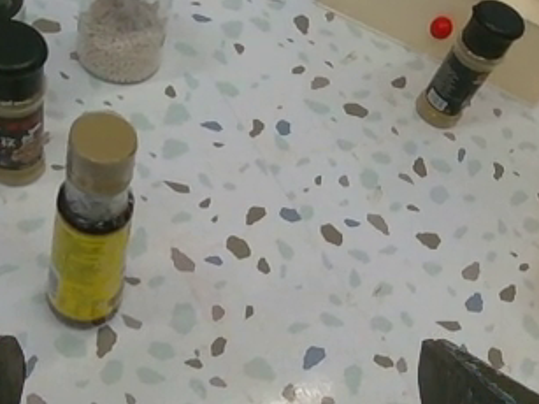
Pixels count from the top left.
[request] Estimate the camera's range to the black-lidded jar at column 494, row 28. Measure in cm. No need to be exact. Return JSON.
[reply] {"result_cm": 49}
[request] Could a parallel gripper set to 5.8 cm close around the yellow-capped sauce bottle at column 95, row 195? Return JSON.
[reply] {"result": true}
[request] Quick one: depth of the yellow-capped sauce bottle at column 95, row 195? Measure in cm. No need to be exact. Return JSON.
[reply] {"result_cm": 30}
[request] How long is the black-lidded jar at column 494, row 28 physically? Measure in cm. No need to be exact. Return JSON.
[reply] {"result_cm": 11}
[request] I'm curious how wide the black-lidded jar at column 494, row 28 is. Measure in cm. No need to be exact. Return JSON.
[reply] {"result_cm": 3}
